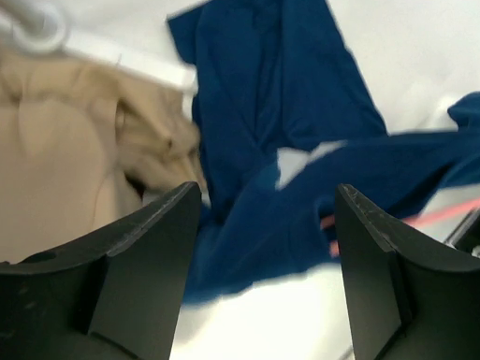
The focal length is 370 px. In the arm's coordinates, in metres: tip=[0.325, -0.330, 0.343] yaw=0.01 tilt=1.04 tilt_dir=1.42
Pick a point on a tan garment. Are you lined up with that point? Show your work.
Tan garment: at (71, 124)
Spot straight below the gripper: (212, 195)
Gap right in the picture ~ -0.142 m
Gap up in the picture ~ 0.066 m
Picture right, in the arm's axes = (cos(yaw), sin(yaw)) = (cos(0.01), sin(0.01)) = (1.000, 0.010)
Picture up, in the arm's axes = (-sin(yaw), cos(yaw)) = (-0.010, 1.000)
Move = gap right * picture right + gap up * picture up = -0.142 * (1.000, 0.010) + 0.066 * (-0.010, 1.000) = (-0.143, 0.065) m
New position = tip + move = (0.325, -0.330) + (-0.143, 0.065) = (0.182, -0.265) m
Length of the move = sqrt((-0.143)**2 + 0.065**2) = 0.157 m
Lined up (within 0.02 m)? 0.157 >= 0.02, so no
